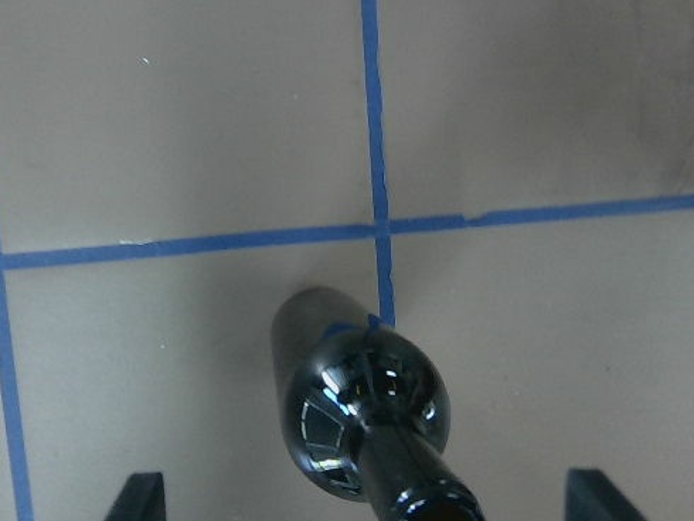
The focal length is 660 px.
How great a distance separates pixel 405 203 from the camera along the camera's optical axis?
0.427 metres

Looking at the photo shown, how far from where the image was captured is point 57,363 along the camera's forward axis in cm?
40.2

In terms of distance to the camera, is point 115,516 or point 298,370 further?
point 298,370

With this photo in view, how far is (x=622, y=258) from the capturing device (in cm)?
45.6

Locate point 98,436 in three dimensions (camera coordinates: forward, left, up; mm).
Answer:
(411, 158, -112)

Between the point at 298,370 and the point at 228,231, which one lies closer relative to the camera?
the point at 298,370

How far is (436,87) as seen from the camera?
42.1 cm

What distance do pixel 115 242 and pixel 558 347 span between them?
11.86 inches

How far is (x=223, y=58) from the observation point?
39.7 centimetres

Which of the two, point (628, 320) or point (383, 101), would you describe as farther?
point (628, 320)

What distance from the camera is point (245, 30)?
398mm

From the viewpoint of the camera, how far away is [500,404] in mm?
453

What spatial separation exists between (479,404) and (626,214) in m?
0.162

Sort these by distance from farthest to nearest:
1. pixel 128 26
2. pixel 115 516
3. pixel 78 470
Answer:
pixel 78 470 > pixel 128 26 > pixel 115 516

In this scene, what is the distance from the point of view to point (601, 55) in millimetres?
437

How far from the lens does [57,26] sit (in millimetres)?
379

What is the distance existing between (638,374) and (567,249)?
0.104 metres

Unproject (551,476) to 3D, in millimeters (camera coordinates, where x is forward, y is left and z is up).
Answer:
(466, -142, -150)

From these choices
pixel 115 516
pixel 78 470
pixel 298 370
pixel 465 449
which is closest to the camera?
pixel 115 516

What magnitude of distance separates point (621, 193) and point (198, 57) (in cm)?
29.1

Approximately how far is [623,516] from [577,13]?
382 mm

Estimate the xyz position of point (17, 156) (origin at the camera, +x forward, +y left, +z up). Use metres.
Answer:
(0.384, 0.199, 0.063)

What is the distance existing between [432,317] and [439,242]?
0.050m
